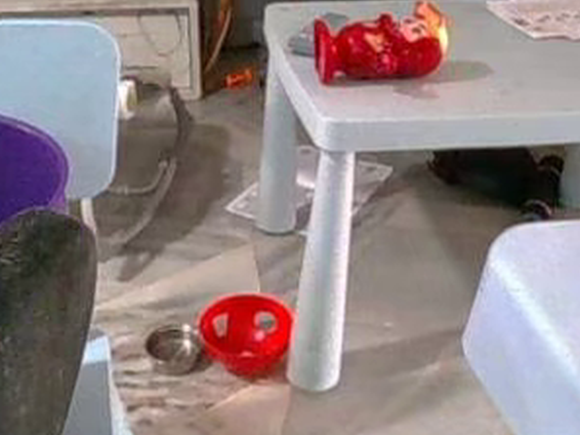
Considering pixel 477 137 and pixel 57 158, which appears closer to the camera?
pixel 57 158

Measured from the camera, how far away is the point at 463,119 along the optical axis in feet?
3.207

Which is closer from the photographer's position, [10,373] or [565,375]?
[10,373]

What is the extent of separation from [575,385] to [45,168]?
1.776 feet

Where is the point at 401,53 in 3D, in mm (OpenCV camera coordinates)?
(145, -216, 1033)

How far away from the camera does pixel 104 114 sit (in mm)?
802

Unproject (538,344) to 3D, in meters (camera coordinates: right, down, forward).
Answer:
(0.070, 0.035, 0.225)

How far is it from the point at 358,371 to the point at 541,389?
1.030 meters

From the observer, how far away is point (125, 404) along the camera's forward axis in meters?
1.179

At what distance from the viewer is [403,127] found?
0.971 m

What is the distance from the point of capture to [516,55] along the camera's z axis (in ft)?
3.817

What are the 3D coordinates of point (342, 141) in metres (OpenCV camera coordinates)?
(0.064, -0.095, 0.975)

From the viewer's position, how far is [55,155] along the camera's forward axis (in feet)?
2.091

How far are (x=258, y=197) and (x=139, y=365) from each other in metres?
0.440

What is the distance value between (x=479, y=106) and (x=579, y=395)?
83.9 centimetres

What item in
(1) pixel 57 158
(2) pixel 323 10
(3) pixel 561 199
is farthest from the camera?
(3) pixel 561 199

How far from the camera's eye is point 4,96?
777 millimetres

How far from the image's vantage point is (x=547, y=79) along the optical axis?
1091 millimetres

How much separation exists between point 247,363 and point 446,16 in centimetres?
65.6

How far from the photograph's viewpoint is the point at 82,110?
0.796 metres

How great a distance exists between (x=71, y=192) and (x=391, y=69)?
18.08 inches

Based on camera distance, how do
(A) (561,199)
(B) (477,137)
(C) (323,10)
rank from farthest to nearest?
(A) (561,199) → (C) (323,10) → (B) (477,137)
